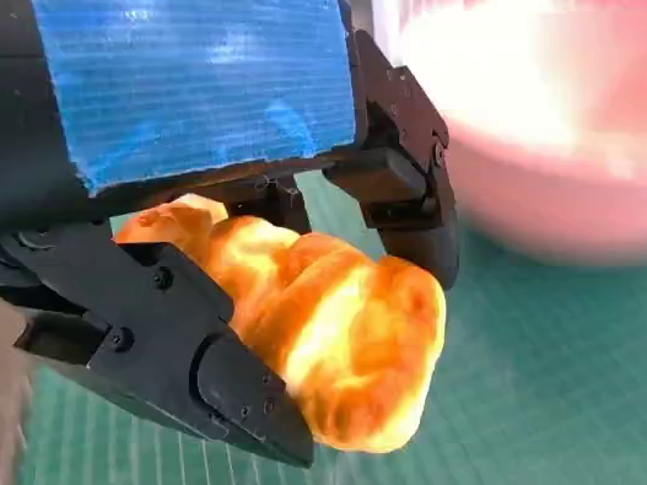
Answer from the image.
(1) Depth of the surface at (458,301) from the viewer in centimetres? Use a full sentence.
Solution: The surface at (458,301) is at a depth of 24.4 centimetres.
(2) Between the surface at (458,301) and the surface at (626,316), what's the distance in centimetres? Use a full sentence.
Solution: A string stretched from the surface at (458,301) to the surface at (626,316) would measure 8.0 centimetres.
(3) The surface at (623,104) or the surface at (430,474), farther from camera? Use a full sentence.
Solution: Between the surface at (623,104) and the surface at (430,474), the more distant from the lens is the surface at (623,104).
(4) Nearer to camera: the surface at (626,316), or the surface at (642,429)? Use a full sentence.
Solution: Measured from the camera, the closer of the surface at (626,316) and the surface at (642,429) is the surface at (642,429).
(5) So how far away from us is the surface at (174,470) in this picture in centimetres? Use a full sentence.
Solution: Along the camera's viewing axis, the surface at (174,470) is 20.3 centimetres out.
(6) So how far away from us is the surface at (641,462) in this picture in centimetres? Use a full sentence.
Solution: The distance from the camera to the surface at (641,462) comes out to 17.7 centimetres.
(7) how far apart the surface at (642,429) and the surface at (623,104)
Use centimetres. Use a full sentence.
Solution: The actual distance between the surface at (642,429) and the surface at (623,104) is close to 21.6 centimetres.
